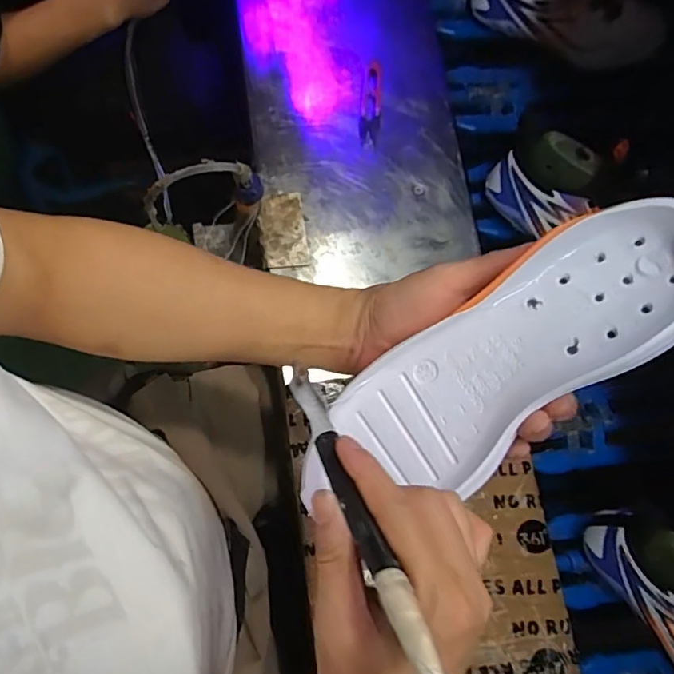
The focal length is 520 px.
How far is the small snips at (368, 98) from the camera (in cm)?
60.2
